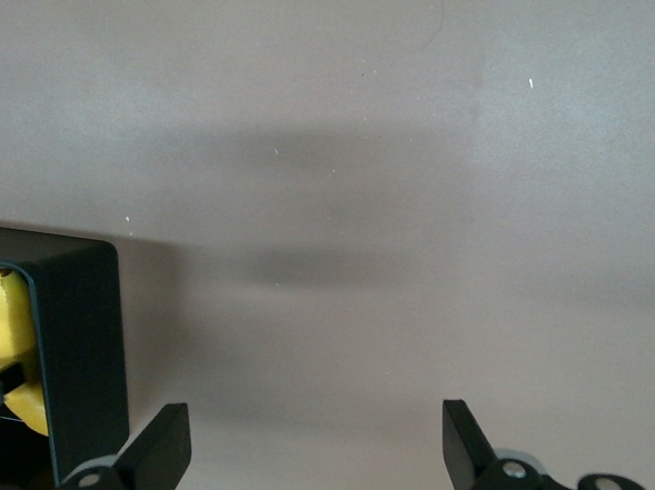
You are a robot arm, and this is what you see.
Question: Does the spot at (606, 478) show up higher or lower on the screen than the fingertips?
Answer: lower

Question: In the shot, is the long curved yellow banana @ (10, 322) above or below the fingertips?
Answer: above

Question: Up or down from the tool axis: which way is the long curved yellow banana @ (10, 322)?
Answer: down

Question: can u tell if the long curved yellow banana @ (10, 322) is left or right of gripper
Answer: left

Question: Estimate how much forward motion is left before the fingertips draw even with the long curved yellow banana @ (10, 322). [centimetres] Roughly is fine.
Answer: 23

